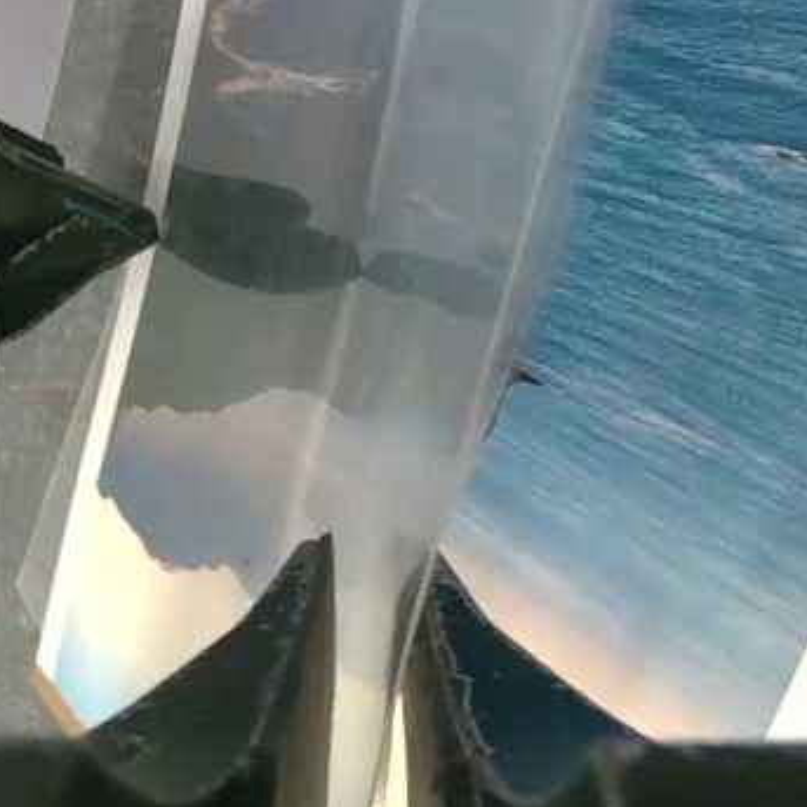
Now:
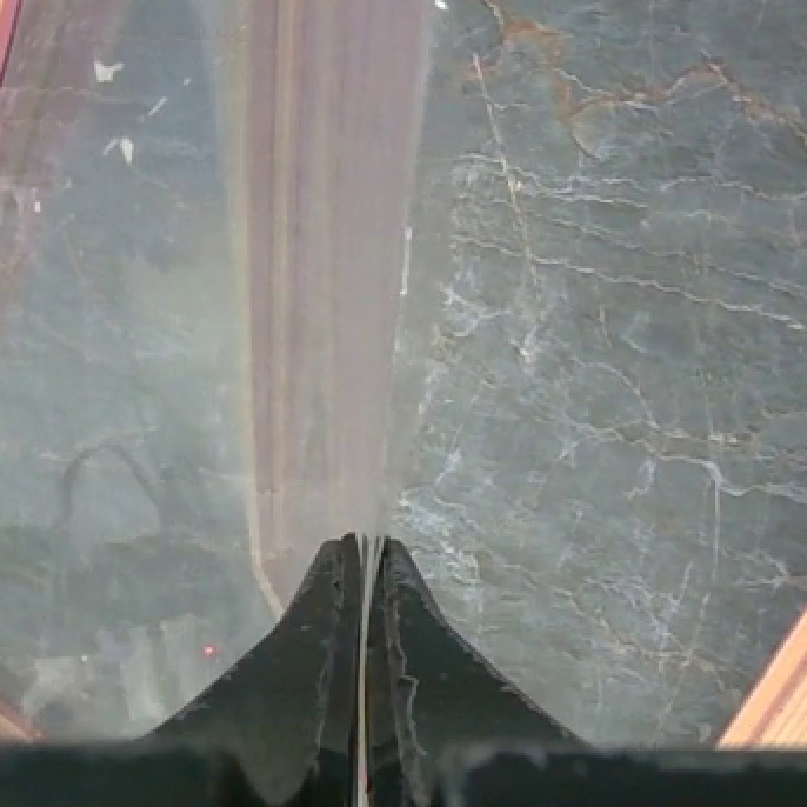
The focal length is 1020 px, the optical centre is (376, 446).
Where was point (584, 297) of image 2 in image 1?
out of view
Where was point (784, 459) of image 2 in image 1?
out of view
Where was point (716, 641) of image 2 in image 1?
out of view
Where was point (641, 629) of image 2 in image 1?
out of view
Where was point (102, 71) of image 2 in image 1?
out of view
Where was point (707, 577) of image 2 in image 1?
out of view
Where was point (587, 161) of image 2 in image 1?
out of view
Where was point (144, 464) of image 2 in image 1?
out of view
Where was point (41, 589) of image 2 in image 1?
out of view
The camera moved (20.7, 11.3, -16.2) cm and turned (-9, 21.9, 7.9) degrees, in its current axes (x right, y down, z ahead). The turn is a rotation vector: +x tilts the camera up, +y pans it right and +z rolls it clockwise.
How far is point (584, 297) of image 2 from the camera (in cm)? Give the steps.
Same point in image 1: out of view, so can't triangulate
Depth by eye ≈ 26.7 cm
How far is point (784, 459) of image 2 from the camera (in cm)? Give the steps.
Same point in image 1: out of view, so can't triangulate
Depth by eye ≈ 25.4 cm
